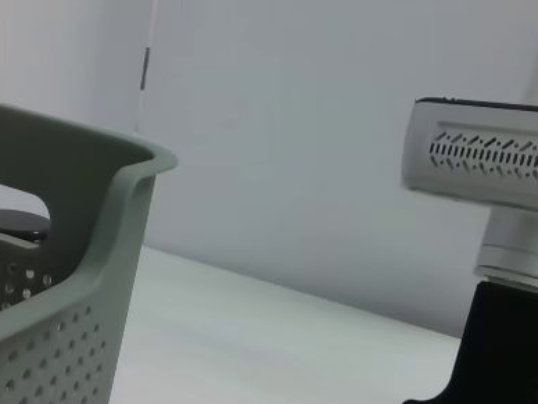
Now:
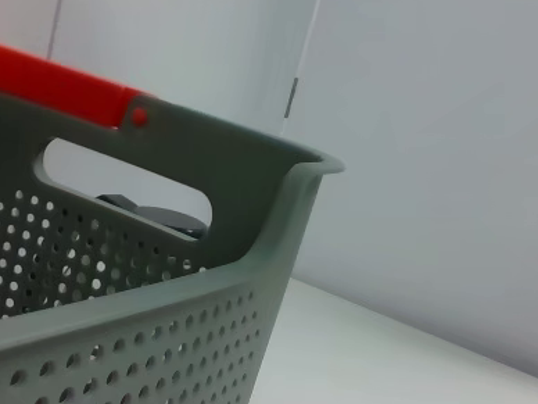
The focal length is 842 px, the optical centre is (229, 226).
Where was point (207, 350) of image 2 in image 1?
[42, 378]
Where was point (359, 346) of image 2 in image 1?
[235, 316]
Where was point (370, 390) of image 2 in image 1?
[247, 362]
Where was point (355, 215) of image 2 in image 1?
[222, 183]
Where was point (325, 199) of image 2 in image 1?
[190, 169]
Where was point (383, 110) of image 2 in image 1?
[238, 74]
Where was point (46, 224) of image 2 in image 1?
out of view
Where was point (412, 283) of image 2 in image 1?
[283, 245]
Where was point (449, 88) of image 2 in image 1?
[300, 47]
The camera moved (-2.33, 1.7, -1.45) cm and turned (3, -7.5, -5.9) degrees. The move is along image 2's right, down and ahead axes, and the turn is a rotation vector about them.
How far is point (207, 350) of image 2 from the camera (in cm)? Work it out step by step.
Match in image 1: (42, 378)
Lens distortion: small
Without the rotation = (42, 378) rotated by (-3, 7.5, 5.9) degrees = (137, 406)
Disparity in x = 137 − 207 = -70 px
Pixels from centre = 137 − 229 = -92 px
Depth = (focal length × move right − pixels from centre × move ahead) / disparity = (842 × (-2.33) − (-92) × (-1.45)) / (-70) = (-1961.86 − 133.4) / (-70) = -2095.26 / (-70) = 29.9 cm
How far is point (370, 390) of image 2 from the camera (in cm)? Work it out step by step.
Match in image 1: (247, 362)
Lens distortion: small
Without the rotation = (247, 362) rotated by (-3, 7.5, 5.9) degrees = (342, 416)
Disparity in x = 342 − 370 = -28 px
Pixels from centre = 342 − 229 = 113 px
Depth = (focal length × move right − pixels from centre × move ahead) / disparity = (842 × (-2.33) − 113 × (-1.45)) / (-28) = (-1961.86 − (-163.85)) / (-28) = -1798.01 / (-28) = 64.2 cm
